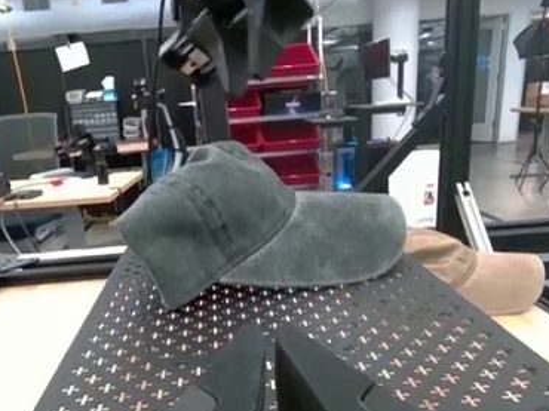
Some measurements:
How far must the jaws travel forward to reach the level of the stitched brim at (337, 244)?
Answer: 8.0 inches
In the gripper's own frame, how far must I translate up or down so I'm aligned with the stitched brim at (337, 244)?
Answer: down 1.5 inches
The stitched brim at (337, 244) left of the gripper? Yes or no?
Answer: no
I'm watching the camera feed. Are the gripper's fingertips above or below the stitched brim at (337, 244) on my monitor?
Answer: below
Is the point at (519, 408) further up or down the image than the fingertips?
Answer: down
